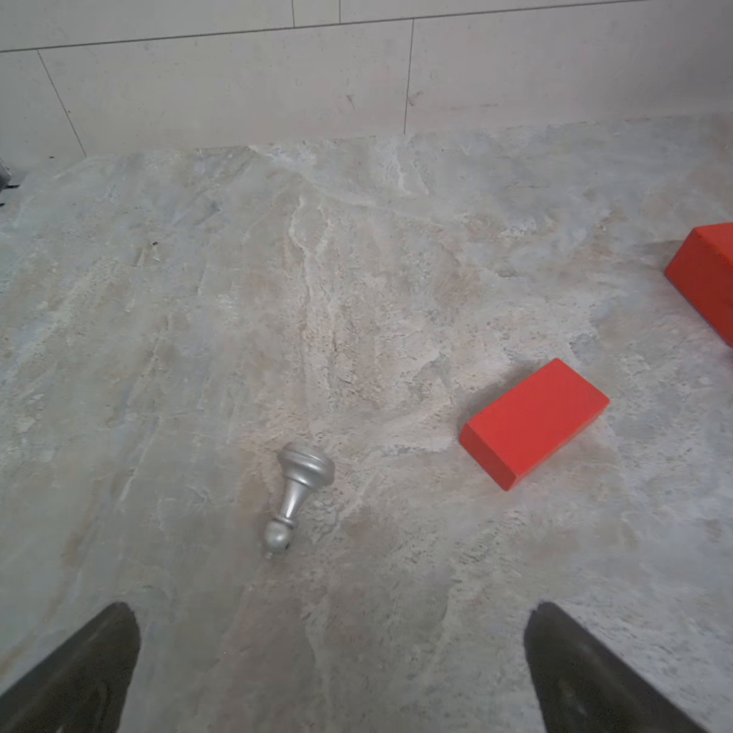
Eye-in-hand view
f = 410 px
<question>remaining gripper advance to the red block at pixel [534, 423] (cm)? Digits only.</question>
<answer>8.3</answer>
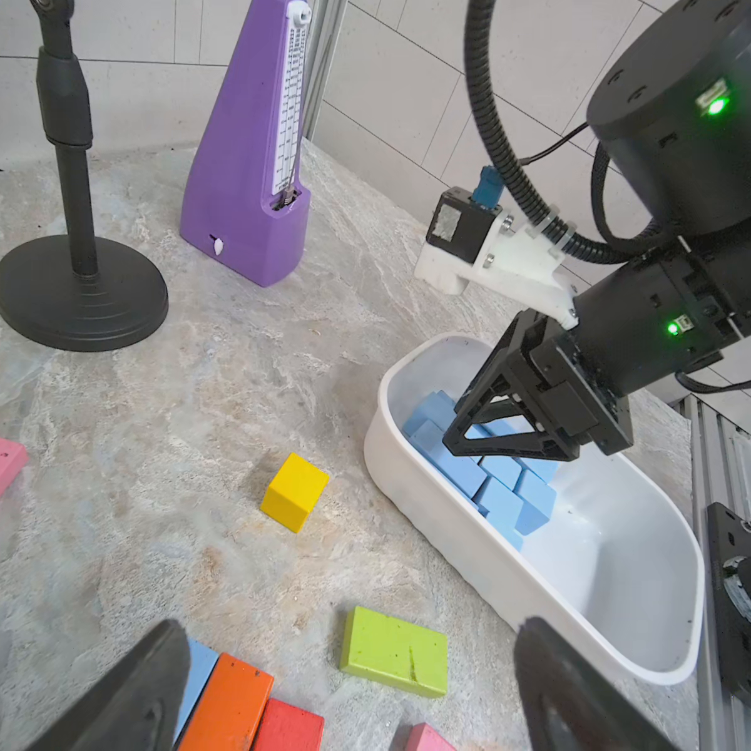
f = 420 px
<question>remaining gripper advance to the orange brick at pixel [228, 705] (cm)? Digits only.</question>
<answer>4.8</answer>
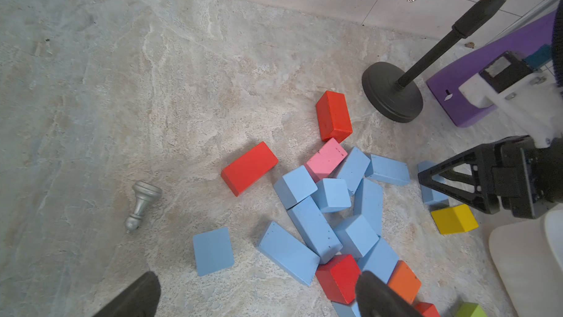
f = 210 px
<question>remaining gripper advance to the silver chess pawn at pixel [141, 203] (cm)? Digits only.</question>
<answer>8.1</answer>
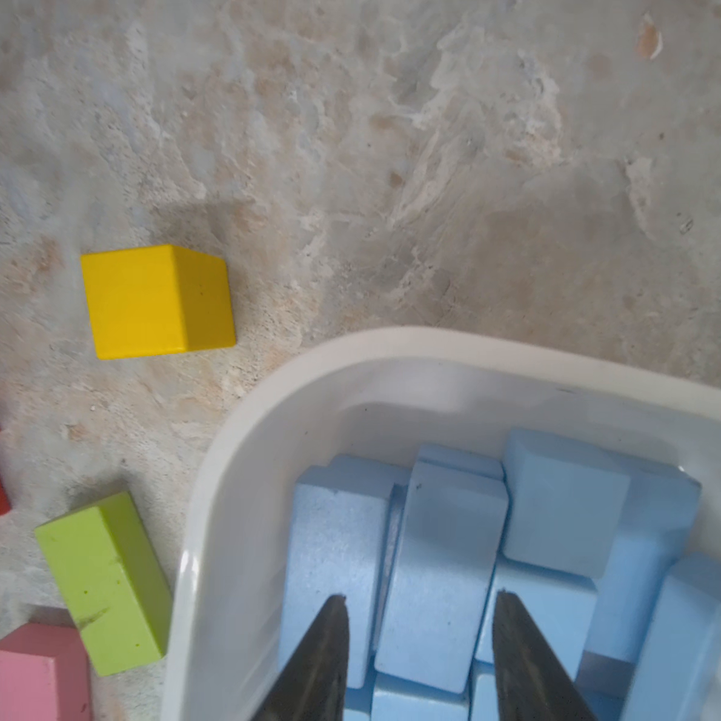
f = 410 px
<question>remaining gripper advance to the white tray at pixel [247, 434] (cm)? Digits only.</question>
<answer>1.0</answer>
